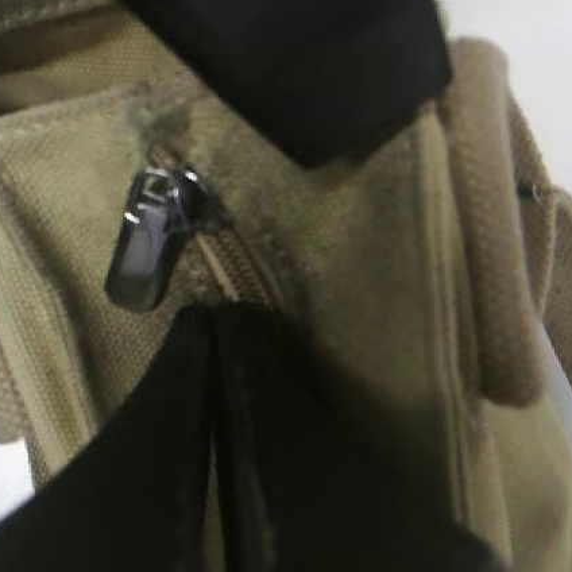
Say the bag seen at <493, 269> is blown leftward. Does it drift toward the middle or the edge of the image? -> the middle
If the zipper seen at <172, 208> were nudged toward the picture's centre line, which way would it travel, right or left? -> right
